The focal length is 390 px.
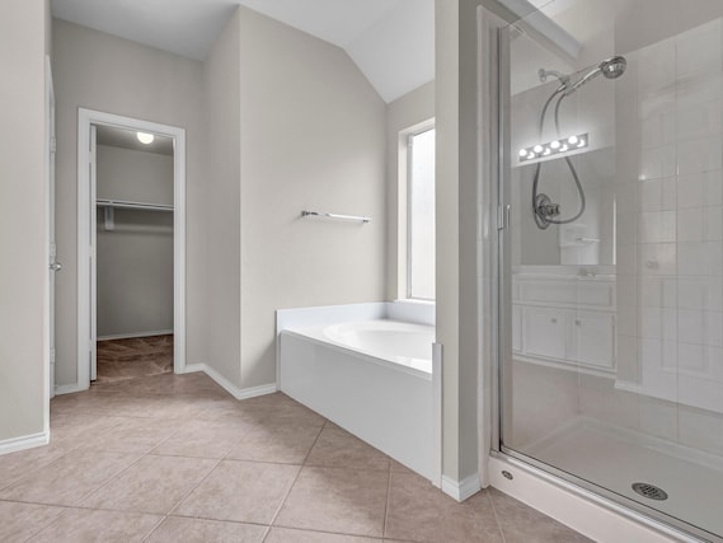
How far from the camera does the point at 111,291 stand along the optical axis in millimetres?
4505

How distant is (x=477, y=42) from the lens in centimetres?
154

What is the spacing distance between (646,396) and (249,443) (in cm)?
183

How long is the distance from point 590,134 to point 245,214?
1.97 meters

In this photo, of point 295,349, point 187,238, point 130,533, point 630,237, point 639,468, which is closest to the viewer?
point 130,533

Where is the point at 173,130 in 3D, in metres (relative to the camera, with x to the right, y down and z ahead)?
(-1.50, -1.12, 3.03)

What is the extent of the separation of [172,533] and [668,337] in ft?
6.82

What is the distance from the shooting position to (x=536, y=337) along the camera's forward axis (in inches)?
67.7

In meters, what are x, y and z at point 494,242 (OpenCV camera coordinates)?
(0.55, -0.12, 1.61)

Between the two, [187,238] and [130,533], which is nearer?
[130,533]

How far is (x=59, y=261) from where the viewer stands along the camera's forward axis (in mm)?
2589

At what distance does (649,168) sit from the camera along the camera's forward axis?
1725 millimetres

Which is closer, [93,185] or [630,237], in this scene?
[630,237]

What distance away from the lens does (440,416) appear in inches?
60.2

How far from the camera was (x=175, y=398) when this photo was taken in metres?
2.53

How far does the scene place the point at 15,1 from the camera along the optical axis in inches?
69.2

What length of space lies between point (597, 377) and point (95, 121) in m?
3.49

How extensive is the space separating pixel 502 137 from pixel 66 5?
2913mm

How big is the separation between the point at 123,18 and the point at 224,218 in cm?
152

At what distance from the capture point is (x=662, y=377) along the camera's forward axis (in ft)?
5.59

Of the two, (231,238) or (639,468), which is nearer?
(639,468)

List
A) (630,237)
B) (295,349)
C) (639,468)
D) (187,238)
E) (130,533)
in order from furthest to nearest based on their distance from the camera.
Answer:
1. (187,238)
2. (295,349)
3. (630,237)
4. (639,468)
5. (130,533)

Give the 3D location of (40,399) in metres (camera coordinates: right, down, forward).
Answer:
(-1.55, 0.62, 1.83)
